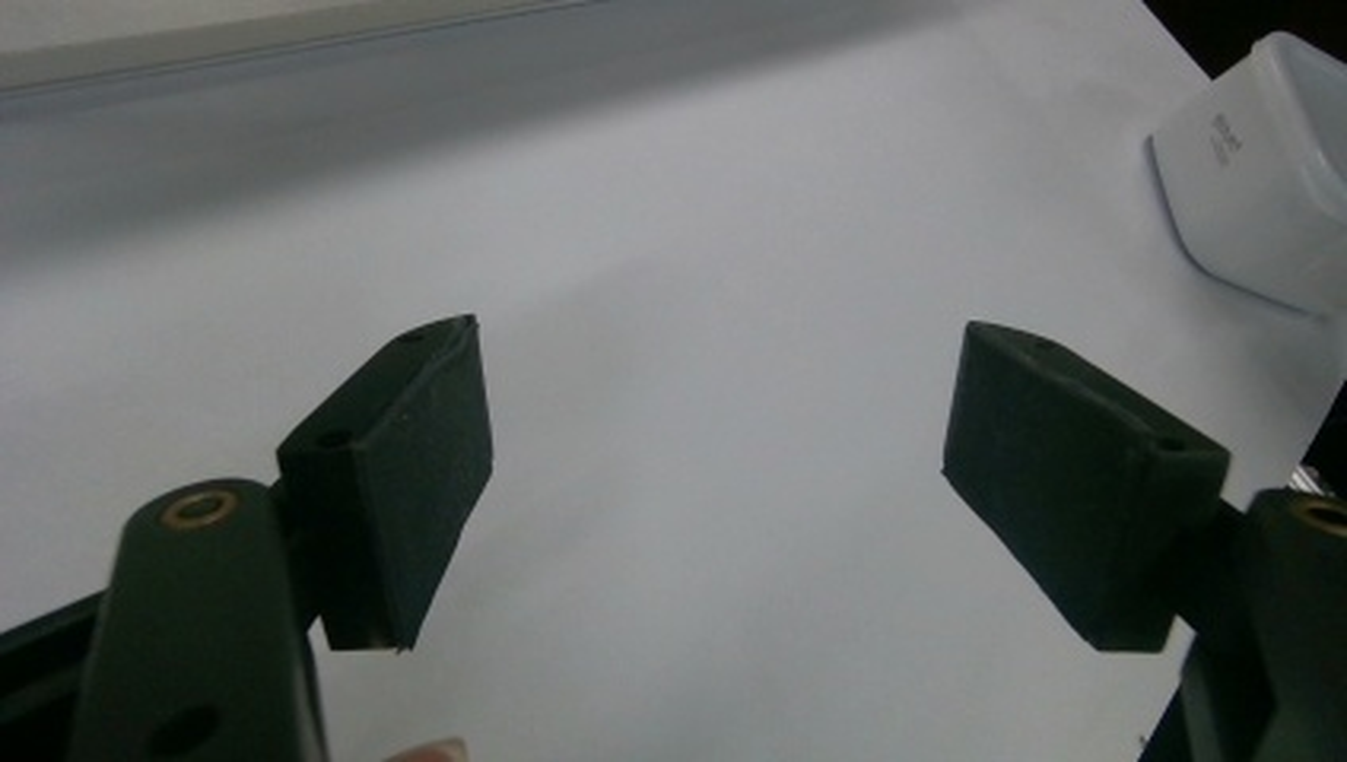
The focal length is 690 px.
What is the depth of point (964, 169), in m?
0.305
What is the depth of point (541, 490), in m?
0.173
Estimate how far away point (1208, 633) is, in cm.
6.7
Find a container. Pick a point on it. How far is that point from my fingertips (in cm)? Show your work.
Where the fingertips would meet: at (704, 351), depth ~ 10.8 cm
Container: at (1256, 176), depth ~ 31.7 cm
Ahead = object depth - fingertip depth = 31.7 - 10.8 = 20.9 cm
Right of the fingertips ~ 26.5 cm
Down from the fingertips ~ -9.1 cm
Distance = sqrt(ahead**2 + right**2 + down**2) = sqrt(20.9**2 + 26.5**2 + (-9.1)**2) = 35.0 cm
